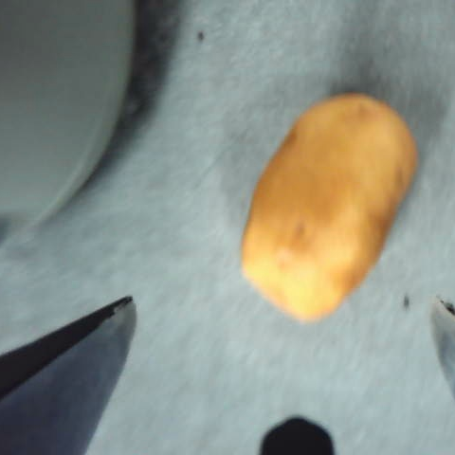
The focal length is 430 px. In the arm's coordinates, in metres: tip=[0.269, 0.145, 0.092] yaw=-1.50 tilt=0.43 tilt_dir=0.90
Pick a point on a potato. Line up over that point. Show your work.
Potato: pixel (332, 189)
Going straight down, the gripper lands at: (316, 287)
Error right in the picture ≈ 0.005 m
Error up in the picture ≈ 0.037 m
Picture right, in the arm's axes = (cos(yaw), sin(yaw)) = (cos(-1.50), sin(-1.50)) = (0.071, -0.997)
Picture up, in the arm's axes = (-sin(yaw), cos(yaw)) = (0.997, 0.071)
Move = error right × picture right + error up × picture up = 0.005 × (0.071, -0.997) + 0.037 × (0.997, 0.071) = (0.037, -0.002) m
Target = tip + move = (0.269, 0.145) + (0.037, -0.002) = (0.306, 0.143) m
Length of the move = √(0.037² + (-0.002)²) = 0.037 m
Lined up already (within 0.02 m)? 0.037 ≥ 0.02, so no
